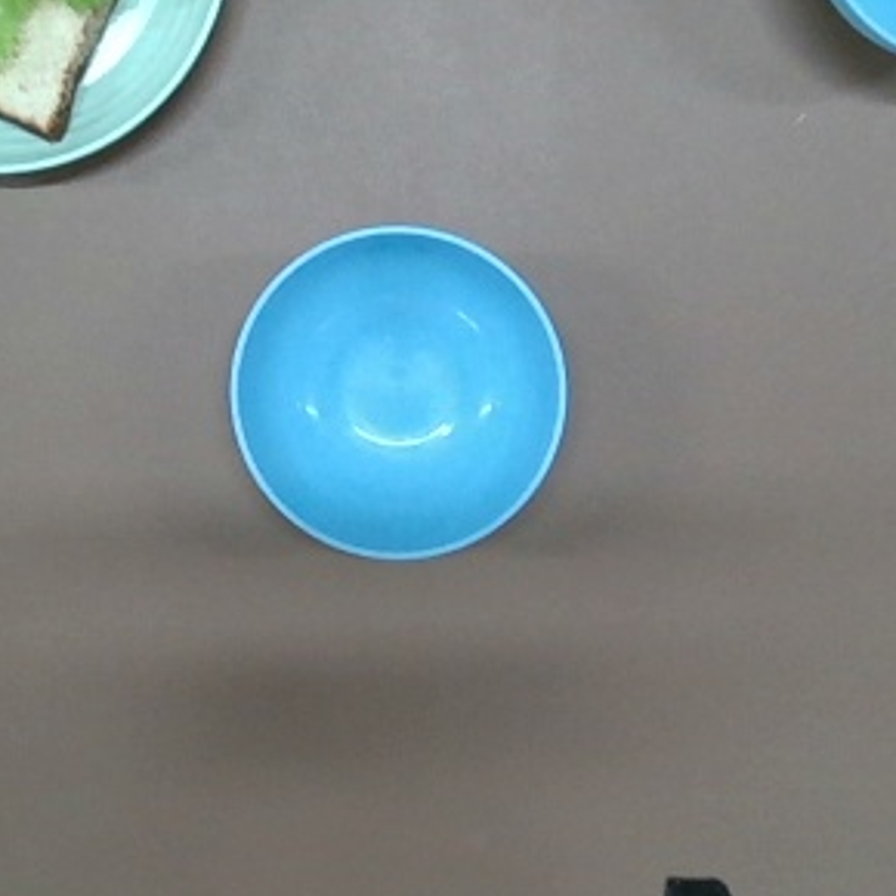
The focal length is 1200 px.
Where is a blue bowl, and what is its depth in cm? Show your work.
Location: (397, 378)
Opposite edges: (233, 392), (566, 392)
Span in the image = 566 - 233 = 333 px
Actual span ≈ 13.8 cm
Distance from the camera = focal length * actual span / span in the image = 1200 * 13.8 / 333 = 49.7 cm
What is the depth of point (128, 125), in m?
0.505
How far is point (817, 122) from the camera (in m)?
0.523
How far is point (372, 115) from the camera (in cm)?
52.5
